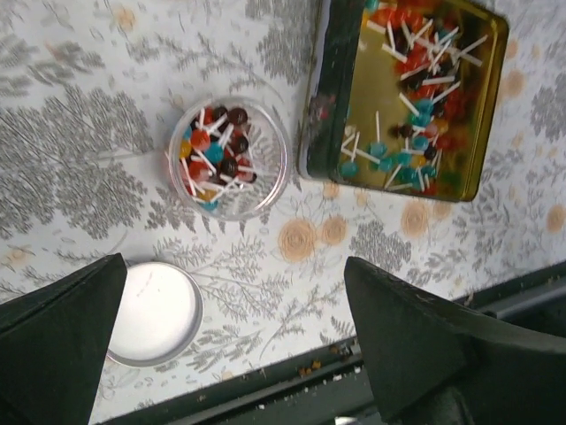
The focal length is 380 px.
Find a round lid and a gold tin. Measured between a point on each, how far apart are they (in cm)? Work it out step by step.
Round lid: at (158, 320), depth ≈ 30.7 cm
Gold tin: at (374, 93), depth ≈ 35.6 cm
Gap across the image ≈ 27.7 cm
Depth gap = 35.6 - 30.7 = 4.9 cm
Distance = √(gap across the image² + depth gap²) = √(27.7² + 4.9²) = 28.1 cm
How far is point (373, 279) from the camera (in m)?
0.118
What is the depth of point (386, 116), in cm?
36.6
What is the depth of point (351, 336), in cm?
41.3
